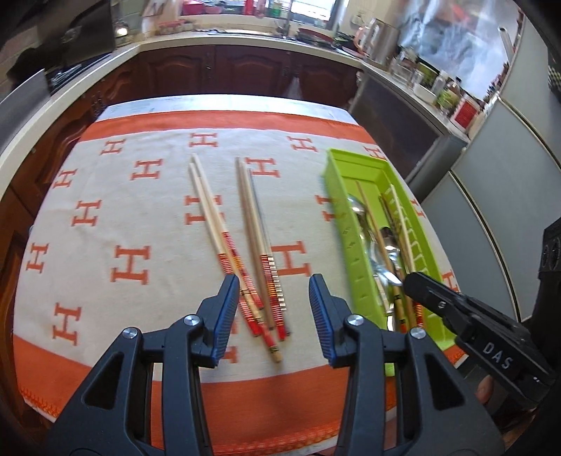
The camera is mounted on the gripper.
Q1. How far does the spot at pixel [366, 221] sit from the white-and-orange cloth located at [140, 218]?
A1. 28.5 centimetres

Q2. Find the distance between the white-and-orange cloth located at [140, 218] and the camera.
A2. 22.4 centimetres

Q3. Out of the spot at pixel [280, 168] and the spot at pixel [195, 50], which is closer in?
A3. the spot at pixel [280, 168]

